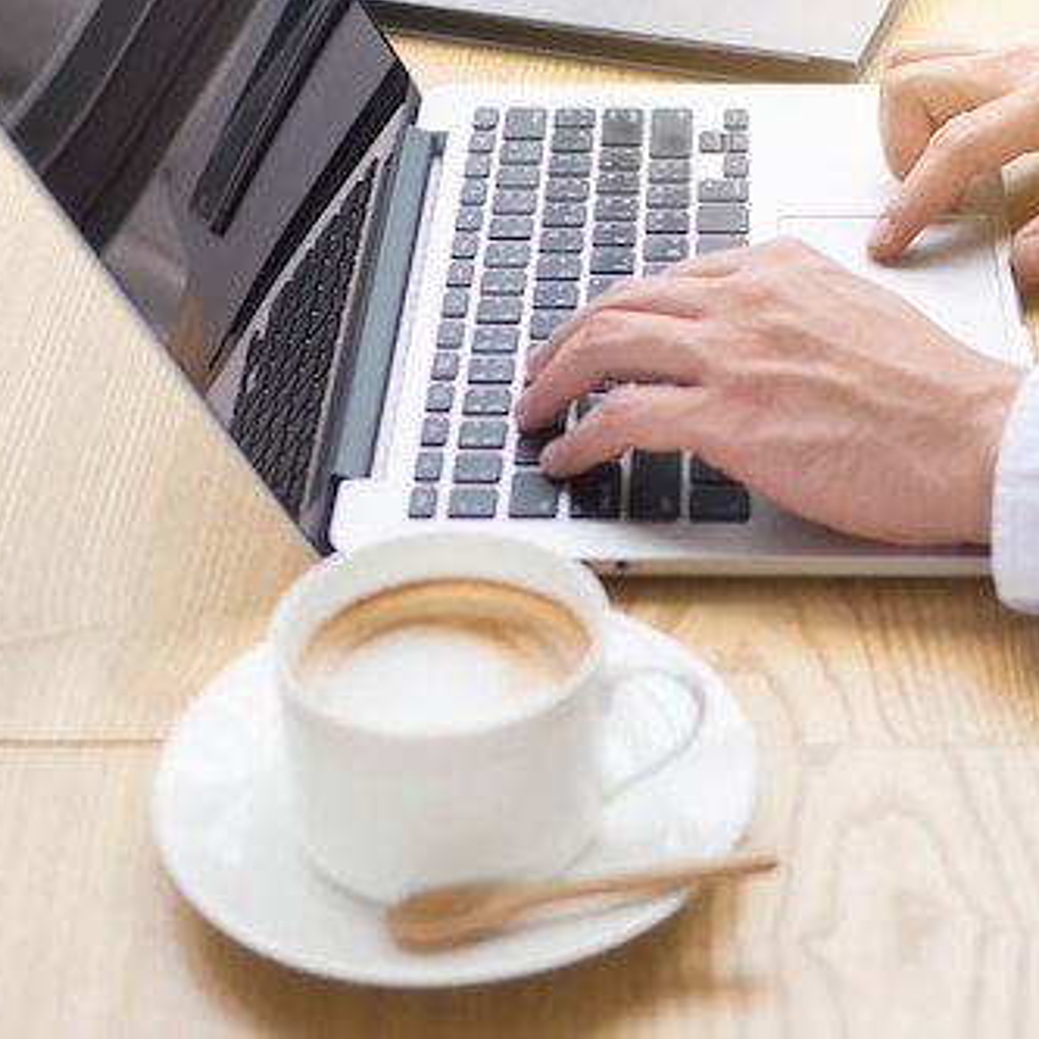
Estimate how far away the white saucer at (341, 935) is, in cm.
67.9
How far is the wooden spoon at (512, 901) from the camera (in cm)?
64.4
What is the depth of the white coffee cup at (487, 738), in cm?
64.5
